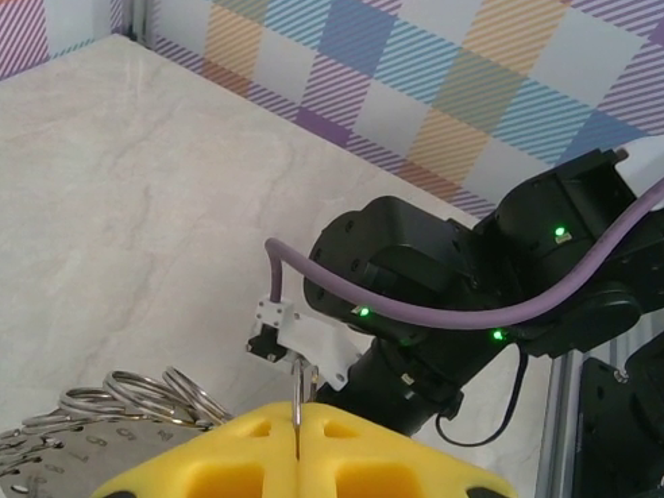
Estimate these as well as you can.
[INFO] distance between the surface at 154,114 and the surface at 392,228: 501 mm
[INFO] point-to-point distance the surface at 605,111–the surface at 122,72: 614 mm
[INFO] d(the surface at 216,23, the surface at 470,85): 381 mm
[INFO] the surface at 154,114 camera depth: 651 mm
